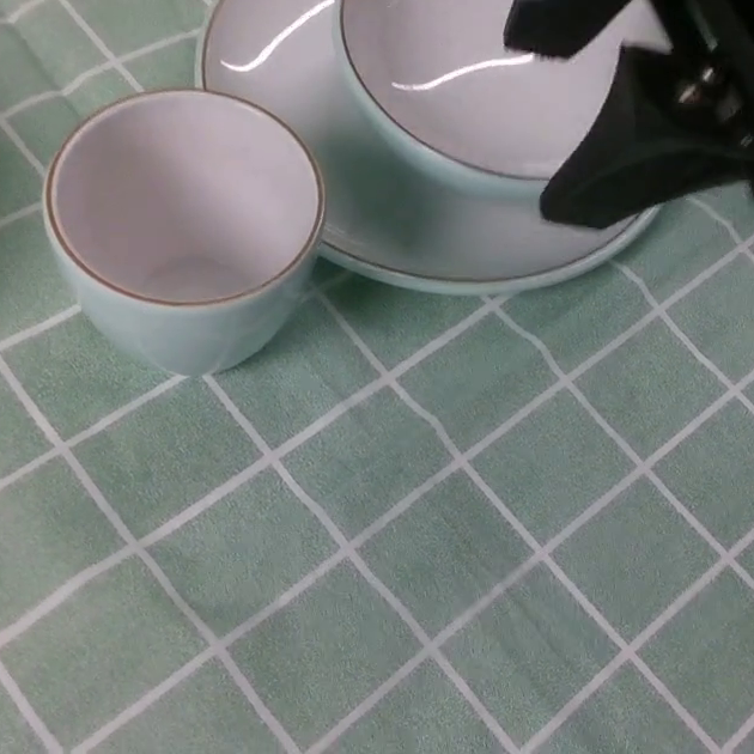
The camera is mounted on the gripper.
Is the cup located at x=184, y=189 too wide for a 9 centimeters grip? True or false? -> False.
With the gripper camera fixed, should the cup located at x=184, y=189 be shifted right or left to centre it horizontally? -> Right.
